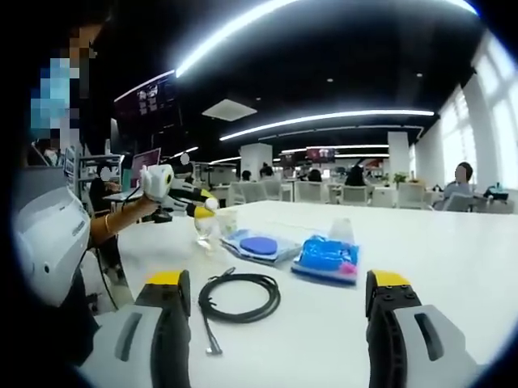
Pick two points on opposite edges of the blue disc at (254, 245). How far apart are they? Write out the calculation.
Actual size: about 9.7 cm
Edges: (240, 245), (277, 245)
Size in the image = 277 - 240 = 37 px
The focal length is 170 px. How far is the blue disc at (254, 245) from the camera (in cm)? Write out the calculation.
Distance from the camera = focal length * actual size / size in the image = 170 * 9.7 / 37 = 44.6 cm
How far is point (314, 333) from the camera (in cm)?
16.1
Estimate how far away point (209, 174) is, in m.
5.204
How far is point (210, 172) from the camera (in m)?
5.239
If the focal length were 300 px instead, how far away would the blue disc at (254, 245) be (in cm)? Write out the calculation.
Distance from the camera = focal length * actual size / size in the image = 300 * 9.7 / 37 = 78.6 cm
